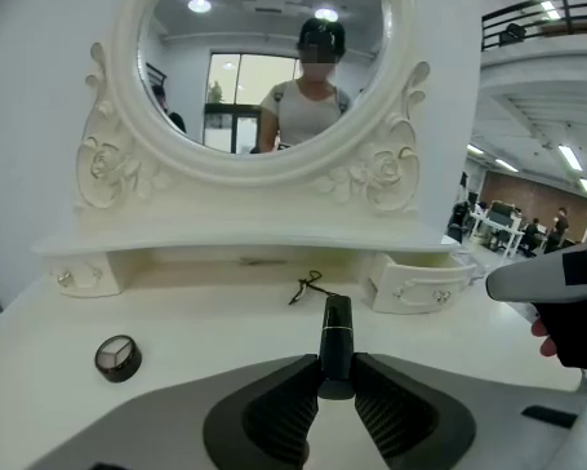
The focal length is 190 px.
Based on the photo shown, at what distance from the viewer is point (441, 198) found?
0.406 meters

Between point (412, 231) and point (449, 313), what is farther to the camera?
point (412, 231)

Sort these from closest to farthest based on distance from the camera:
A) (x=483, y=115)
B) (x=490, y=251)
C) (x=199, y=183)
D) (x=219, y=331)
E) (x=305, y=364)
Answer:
1. (x=305, y=364)
2. (x=219, y=331)
3. (x=199, y=183)
4. (x=483, y=115)
5. (x=490, y=251)

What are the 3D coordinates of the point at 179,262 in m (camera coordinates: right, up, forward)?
(-0.216, -0.048, 0.356)

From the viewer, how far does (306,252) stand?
0.368 meters

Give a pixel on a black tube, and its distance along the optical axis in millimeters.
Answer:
[336,340], 104 millimeters

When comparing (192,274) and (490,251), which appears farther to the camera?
(490,251)

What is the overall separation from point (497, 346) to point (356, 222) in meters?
0.300

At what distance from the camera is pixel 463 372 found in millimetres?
133

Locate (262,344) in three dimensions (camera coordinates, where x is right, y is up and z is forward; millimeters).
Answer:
(-38, -118, 197)

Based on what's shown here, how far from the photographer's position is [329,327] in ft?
0.369

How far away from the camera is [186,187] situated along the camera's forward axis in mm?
320

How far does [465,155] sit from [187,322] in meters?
0.673

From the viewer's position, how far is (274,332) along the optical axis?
0.701 ft

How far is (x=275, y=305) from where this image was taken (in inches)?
10.19

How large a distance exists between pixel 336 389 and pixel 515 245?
18.195 feet

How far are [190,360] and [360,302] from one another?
0.228 m

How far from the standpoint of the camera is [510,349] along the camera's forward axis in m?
0.139
